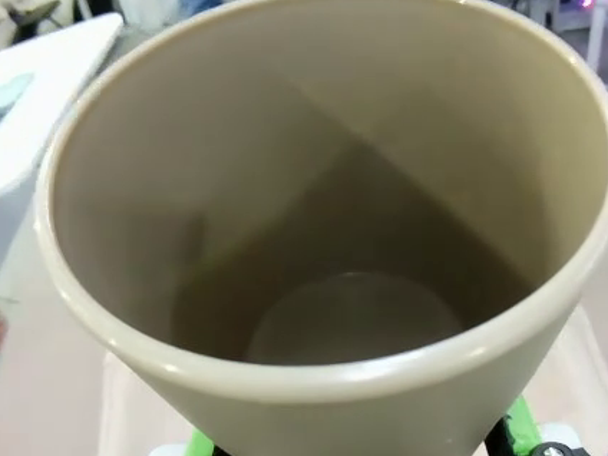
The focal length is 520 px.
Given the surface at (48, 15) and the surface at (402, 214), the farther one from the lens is the surface at (48, 15).
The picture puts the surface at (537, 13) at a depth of 170.3 centimeters.
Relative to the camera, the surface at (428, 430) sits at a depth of 6.6 centimeters.
